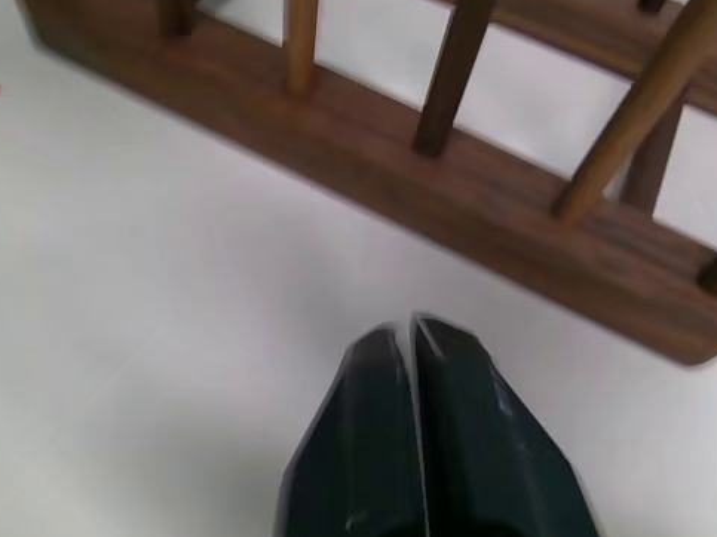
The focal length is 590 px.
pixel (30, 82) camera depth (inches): 7
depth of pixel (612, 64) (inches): 8
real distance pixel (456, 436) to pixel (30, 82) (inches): 6
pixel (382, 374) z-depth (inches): 3
